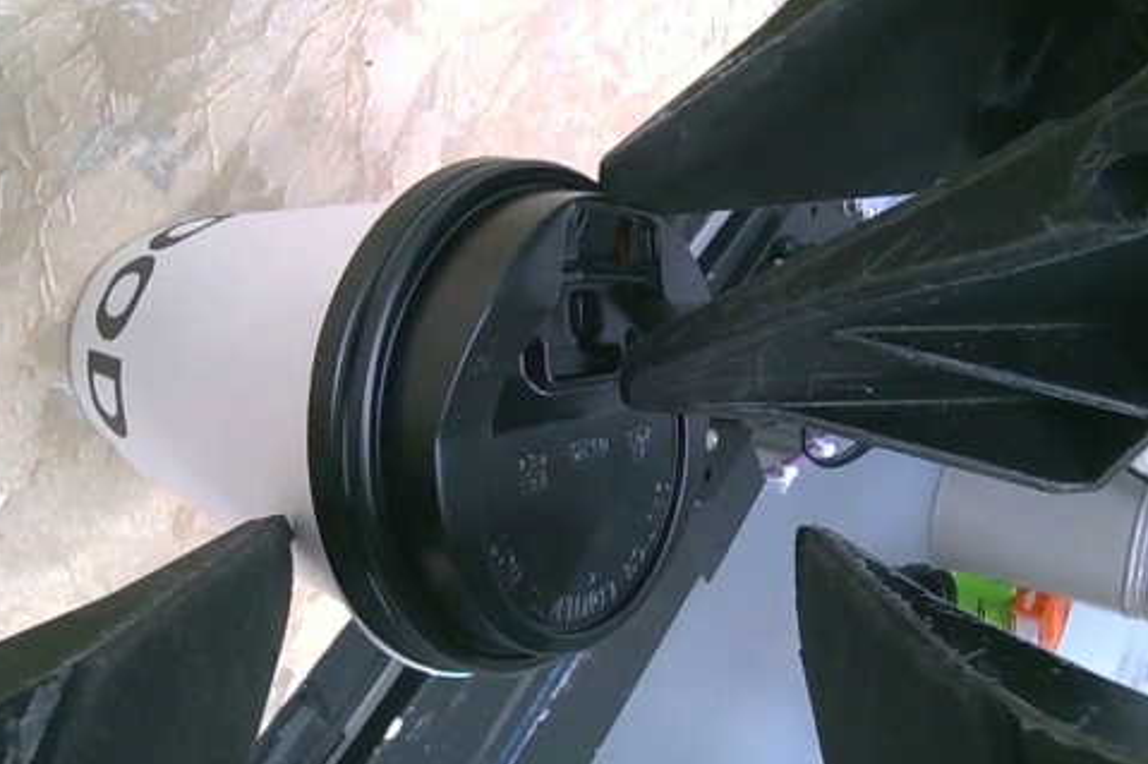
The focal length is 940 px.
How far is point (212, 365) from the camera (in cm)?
15.8
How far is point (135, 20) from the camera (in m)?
0.208
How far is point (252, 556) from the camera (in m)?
0.129
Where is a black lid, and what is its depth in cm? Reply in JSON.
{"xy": [504, 506], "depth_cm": 14.2}
